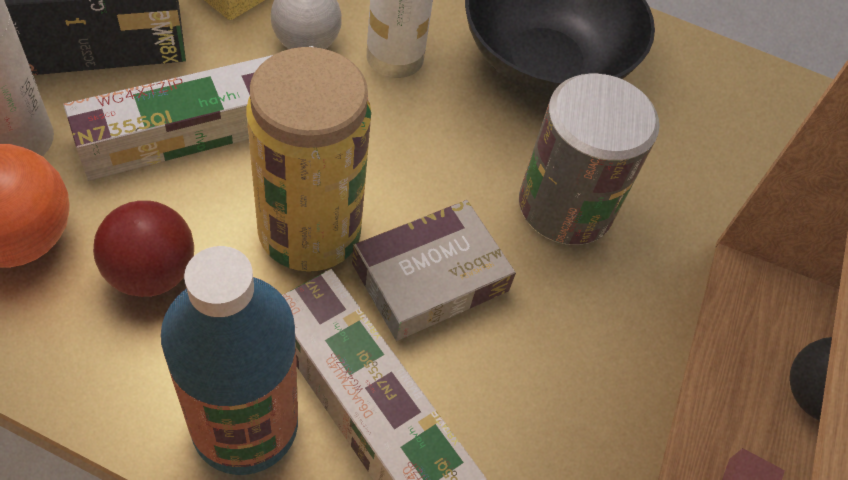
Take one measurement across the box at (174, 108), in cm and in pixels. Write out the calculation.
Physical size ≈ 5.5 cm
Edge pixels: (168, 80), (186, 155)
Size in the image = √((186 - 168)² + (155 - 80)²) = 77 px
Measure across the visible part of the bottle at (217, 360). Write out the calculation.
Physical size ≈ 6.2 cm
Edge pixels: (167, 363), (295, 357)
Size in the image = √((295 - 167)² + (363 - 357)²) = 128 px
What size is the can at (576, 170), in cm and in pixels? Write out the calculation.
Physical size ≈ 12.5 cm
Edge pixels: (544, 236), (622, 80)
Size in the image = √((622 - 544)² + (236 - 80)²) = 174 px
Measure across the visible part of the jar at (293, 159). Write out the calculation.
Physical size ≈ 6.9 cm
Edge pixels: (251, 159), (366, 159)
Size in the image = 366 - 251 = 115 px
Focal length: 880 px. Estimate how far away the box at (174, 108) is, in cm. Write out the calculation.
Depth = focal length × physical size / size in the image = 880 × 5.5 / 77 = 62.9 cm
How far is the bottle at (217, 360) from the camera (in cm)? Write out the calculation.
Depth = focal length × physical size / size in the image = 880 × 6.2 / 128 = 42.6 cm
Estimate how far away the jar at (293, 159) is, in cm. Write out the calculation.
Depth = focal length × physical size / size in the image = 880 × 6.9 / 115 = 52.8 cm
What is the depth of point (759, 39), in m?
2.075
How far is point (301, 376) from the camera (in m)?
0.570
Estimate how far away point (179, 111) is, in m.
0.626
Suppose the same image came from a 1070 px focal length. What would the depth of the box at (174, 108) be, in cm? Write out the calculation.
Depth = focal length × physical size / size in the image = 1070 × 5.5 / 77 = 76.4 cm
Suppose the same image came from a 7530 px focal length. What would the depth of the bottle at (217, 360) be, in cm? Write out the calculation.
Depth = focal length × physical size / size in the image = 7530 × 6.2 / 128 = 364.7 cm
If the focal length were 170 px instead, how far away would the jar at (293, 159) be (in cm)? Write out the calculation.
Depth = focal length × physical size / size in the image = 170 × 6.9 / 115 = 10.2 cm
